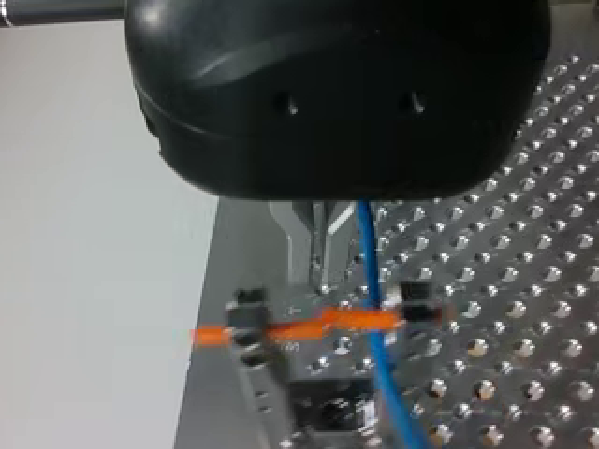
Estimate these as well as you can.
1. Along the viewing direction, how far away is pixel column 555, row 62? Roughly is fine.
385 mm.
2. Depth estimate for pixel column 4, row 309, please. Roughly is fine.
329 mm.
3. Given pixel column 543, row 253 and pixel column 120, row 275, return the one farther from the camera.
Pixel column 120, row 275.
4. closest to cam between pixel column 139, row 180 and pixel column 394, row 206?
Pixel column 394, row 206.
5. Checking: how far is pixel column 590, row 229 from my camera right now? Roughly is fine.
297 mm.
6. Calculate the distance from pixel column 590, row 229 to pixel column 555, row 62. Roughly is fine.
141 mm.
